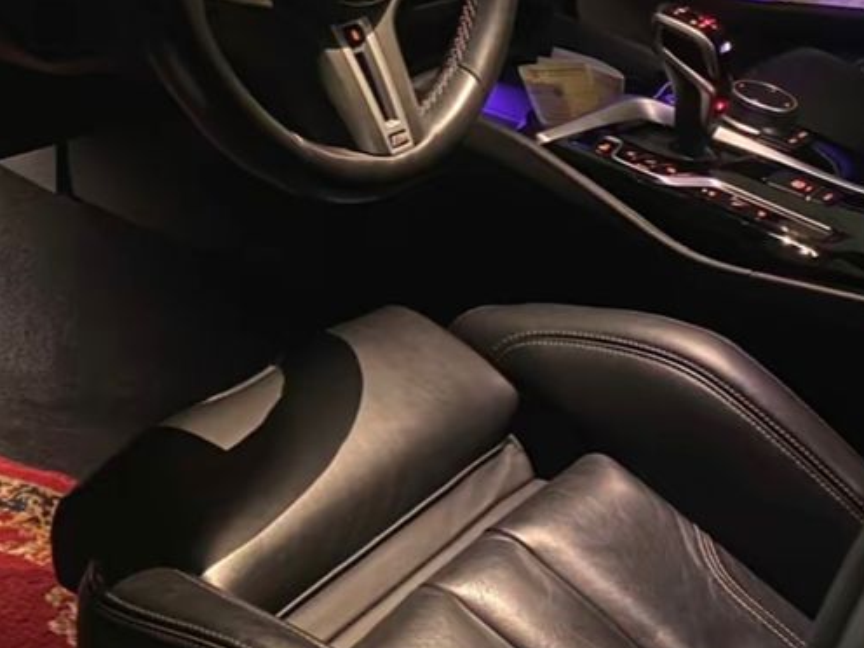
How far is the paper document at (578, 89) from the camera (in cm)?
251.4
